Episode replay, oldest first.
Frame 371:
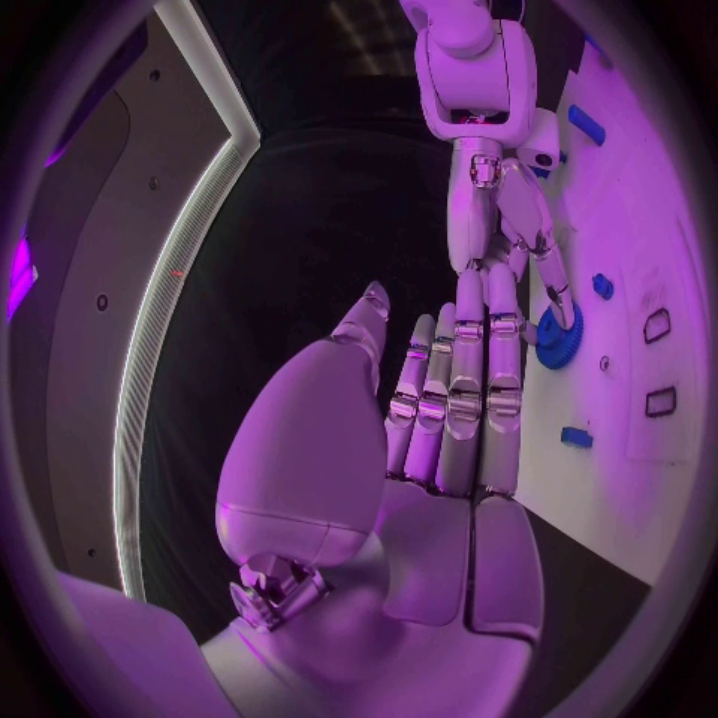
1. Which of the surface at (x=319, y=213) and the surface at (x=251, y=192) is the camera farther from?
the surface at (x=251, y=192)
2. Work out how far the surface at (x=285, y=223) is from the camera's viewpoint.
0.846 m
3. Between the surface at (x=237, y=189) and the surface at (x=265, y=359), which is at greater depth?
the surface at (x=237, y=189)
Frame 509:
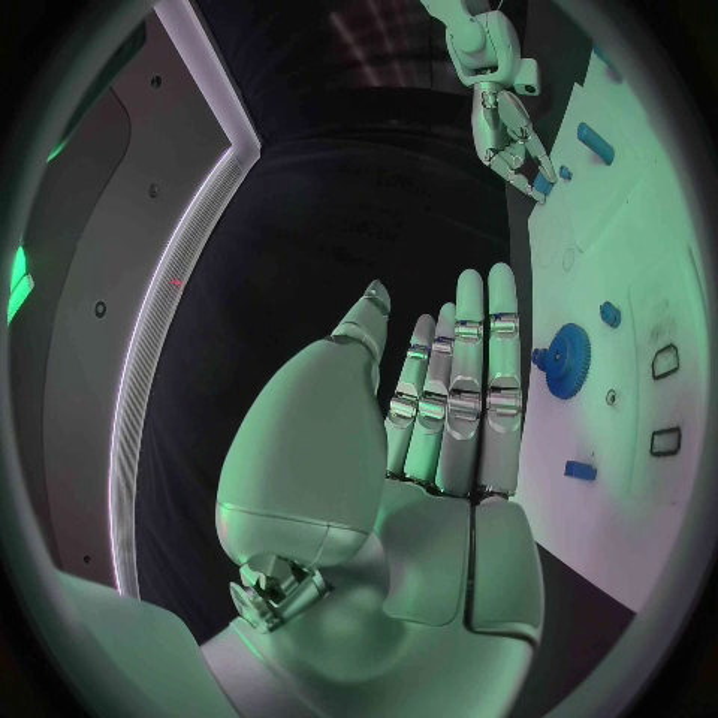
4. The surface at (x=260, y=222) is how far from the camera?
0.912 m
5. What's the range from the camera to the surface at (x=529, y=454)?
0.173 m
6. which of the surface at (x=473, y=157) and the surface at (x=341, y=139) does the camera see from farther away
the surface at (x=341, y=139)
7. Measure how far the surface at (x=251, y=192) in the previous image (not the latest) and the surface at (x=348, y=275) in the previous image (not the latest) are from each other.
0.852 m
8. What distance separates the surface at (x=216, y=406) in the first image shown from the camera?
0.773 m
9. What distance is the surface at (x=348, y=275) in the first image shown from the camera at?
0.740 m
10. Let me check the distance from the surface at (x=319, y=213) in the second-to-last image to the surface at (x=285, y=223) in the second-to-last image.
0.178 m
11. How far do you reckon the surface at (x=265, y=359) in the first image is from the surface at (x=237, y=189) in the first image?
1.033 m
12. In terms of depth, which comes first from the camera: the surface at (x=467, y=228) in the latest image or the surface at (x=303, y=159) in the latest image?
the surface at (x=467, y=228) in the latest image
